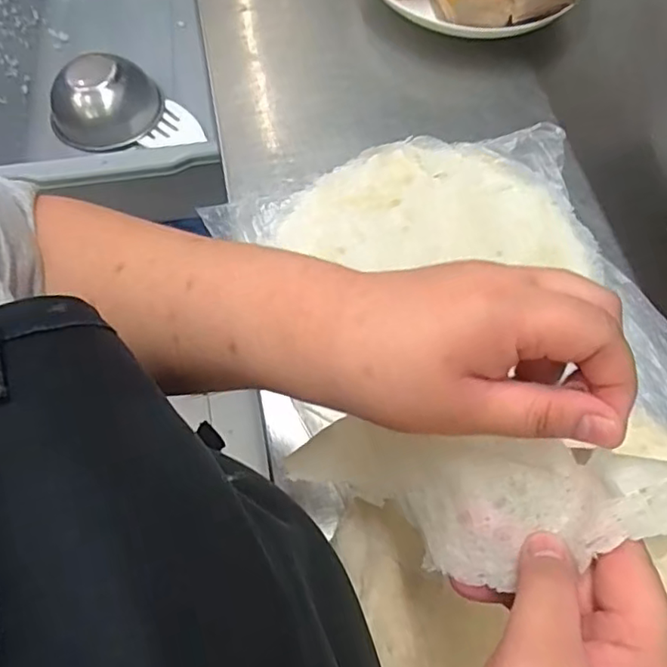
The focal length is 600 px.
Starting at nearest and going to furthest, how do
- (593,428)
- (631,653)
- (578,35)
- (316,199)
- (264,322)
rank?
(631,653) → (593,428) → (264,322) → (316,199) → (578,35)

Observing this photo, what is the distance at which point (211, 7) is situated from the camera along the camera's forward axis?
669 mm

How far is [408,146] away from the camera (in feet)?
1.836

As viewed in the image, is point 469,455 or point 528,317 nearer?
point 528,317

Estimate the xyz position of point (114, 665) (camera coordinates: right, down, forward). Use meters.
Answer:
(-0.060, 0.092, 0.174)

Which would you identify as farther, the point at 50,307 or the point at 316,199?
the point at 316,199

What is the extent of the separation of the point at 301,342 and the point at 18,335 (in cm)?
9.8

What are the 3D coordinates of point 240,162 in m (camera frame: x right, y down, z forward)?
(-0.089, -0.165, 0.582)

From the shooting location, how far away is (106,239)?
30.8 centimetres

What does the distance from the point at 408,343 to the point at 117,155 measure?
580 millimetres

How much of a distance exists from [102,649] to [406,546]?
23.0 cm

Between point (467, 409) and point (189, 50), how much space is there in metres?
1.008

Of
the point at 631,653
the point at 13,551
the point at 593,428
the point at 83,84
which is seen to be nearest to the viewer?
the point at 13,551

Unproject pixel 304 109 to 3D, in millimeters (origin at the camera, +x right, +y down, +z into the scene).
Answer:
(-27, -219, 582)

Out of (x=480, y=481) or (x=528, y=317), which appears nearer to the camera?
(x=528, y=317)

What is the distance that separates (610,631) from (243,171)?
0.487 m

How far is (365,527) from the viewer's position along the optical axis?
37.8 cm

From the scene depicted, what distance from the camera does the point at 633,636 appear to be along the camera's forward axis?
7.76 inches

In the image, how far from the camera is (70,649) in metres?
0.167

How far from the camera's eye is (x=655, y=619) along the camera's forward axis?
200 millimetres

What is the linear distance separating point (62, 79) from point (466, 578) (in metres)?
0.913

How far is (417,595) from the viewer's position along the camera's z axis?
1.185 ft

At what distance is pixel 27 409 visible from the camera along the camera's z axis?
0.185 meters
